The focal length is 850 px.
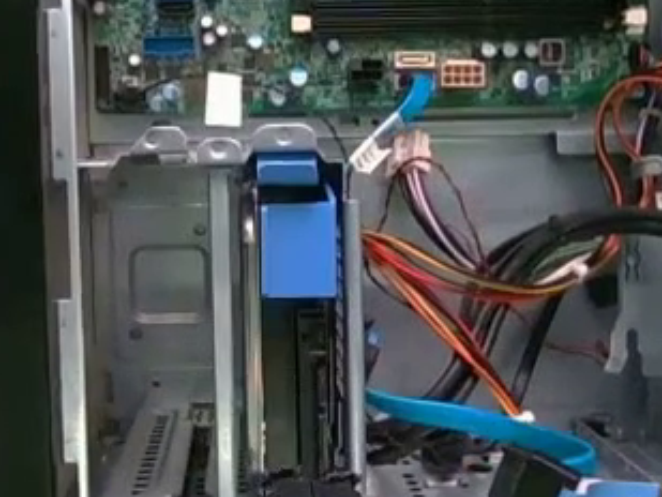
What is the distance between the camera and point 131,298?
15.14 inches

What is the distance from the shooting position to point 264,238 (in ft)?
0.760

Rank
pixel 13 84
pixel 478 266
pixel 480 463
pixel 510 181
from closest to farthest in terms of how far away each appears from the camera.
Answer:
pixel 13 84 < pixel 478 266 < pixel 480 463 < pixel 510 181

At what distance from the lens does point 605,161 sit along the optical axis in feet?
1.224

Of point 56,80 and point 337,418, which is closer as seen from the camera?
point 56,80

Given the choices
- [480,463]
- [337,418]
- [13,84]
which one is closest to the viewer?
[13,84]

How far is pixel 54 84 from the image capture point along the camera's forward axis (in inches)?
8.39

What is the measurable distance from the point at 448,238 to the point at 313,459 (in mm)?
140

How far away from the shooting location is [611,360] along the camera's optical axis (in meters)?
0.353

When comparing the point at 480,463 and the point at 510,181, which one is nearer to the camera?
the point at 480,463

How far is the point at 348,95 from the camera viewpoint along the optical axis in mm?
371

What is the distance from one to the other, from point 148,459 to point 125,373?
77 mm

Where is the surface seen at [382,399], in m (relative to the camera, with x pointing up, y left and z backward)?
(-0.051, -0.017, -0.296)

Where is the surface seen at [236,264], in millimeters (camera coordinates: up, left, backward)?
(-4, 27, -241)

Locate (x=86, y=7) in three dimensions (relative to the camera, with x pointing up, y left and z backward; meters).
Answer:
(0.104, 0.105, -0.351)

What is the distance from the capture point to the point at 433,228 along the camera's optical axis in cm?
36.1

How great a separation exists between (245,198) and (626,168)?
0.208 meters

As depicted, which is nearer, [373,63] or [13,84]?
[13,84]

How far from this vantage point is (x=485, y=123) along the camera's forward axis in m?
0.388

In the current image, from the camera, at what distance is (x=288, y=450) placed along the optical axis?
0.245 metres

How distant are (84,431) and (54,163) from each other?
72 mm

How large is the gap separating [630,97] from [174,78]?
0.656 feet

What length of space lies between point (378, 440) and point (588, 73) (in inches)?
7.22
